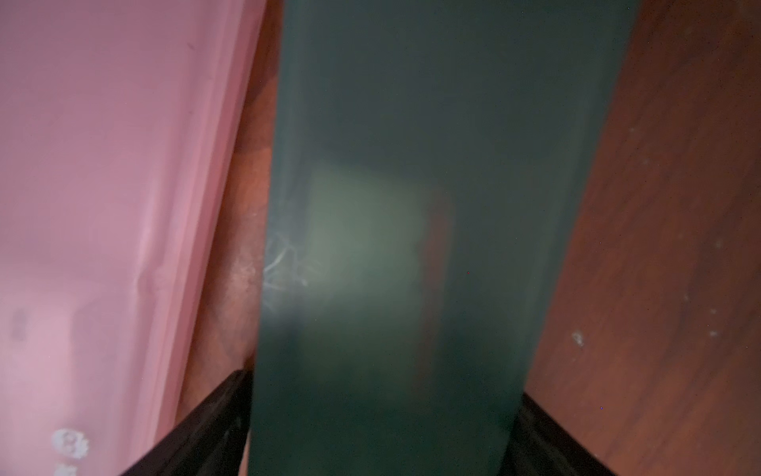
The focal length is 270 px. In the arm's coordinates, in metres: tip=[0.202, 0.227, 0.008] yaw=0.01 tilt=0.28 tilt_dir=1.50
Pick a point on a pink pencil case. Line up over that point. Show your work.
Pink pencil case: pixel (123, 78)
Where the gripper would land: (374, 389)
Gap right in the picture: about -0.069 m
Gap up in the picture: about 0.093 m
Picture right, in the arm's axes = (cos(yaw), sin(yaw)) = (cos(0.01), sin(0.01)) = (1.000, 0.010)
Picture up, in the arm's axes = (-sin(yaw), cos(yaw)) = (-0.010, 1.000)
Move = gap right * picture right + gap up * picture up = -0.069 * (1.000, 0.010) + 0.093 * (-0.010, 1.000) = (-0.070, 0.092) m
Goal = tip + move = (0.202, 0.227) + (-0.070, 0.092) = (0.132, 0.319) m
Distance to move = sqrt((-0.070)^2 + 0.092^2) = 0.116 m
Lined up to begin with (within 0.02 m)? 0.116 >= 0.02, so no
